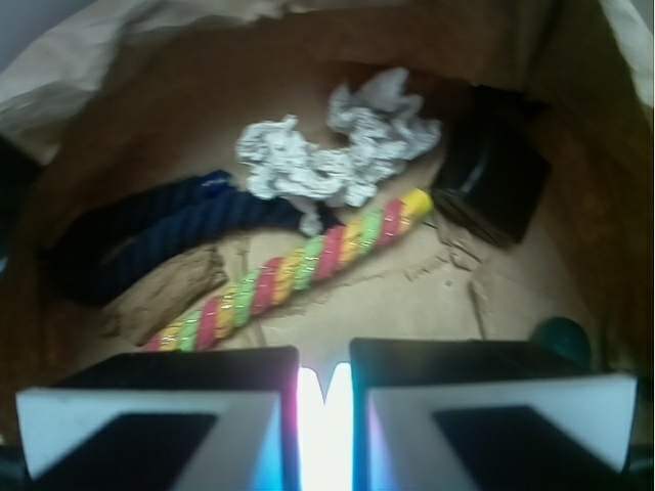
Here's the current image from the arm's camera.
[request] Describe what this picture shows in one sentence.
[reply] A gripper's two jaws point into a brown paper-like container holding a colourful twisted stick, crumpled white paper, a dark blue rope-like item, a brown chunk, a black boxy object and a dark green round object.
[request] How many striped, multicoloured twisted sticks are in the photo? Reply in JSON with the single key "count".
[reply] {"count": 1}
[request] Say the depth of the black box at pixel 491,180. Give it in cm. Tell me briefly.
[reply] Looking through the camera, the black box at pixel 491,180 is about 14.1 centimetres away.
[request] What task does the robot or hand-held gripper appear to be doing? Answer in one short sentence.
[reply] It seems to be reaching into a container to pick up an object.
